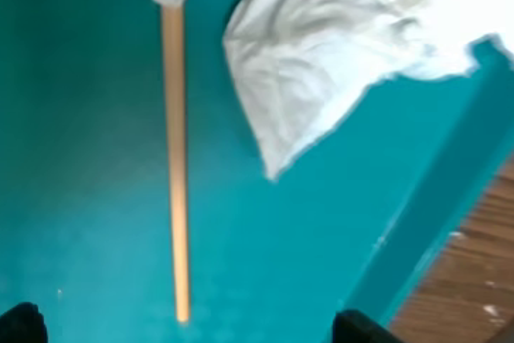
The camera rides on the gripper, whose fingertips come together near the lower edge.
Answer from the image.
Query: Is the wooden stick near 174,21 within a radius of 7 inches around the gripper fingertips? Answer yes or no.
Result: yes
